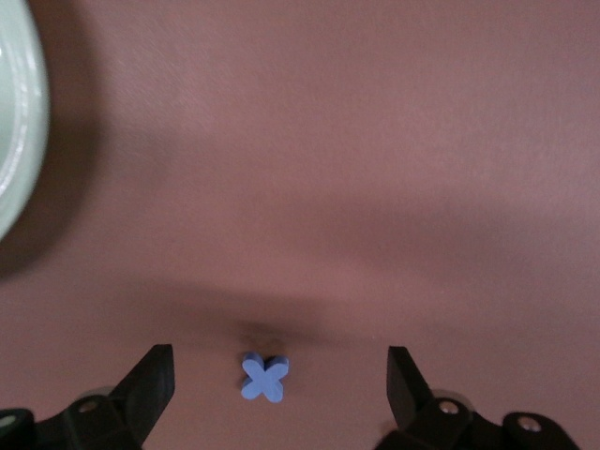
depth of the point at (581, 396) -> The point at (581, 396) sits 202 mm from the camera.
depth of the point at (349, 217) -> The point at (349, 217) sits 180 mm from the camera.
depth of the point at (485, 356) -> The point at (485, 356) sits 197 mm from the camera.
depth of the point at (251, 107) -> The point at (251, 107) sits 169 mm from the camera.
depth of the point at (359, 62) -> The point at (359, 62) sits 165 mm from the camera.
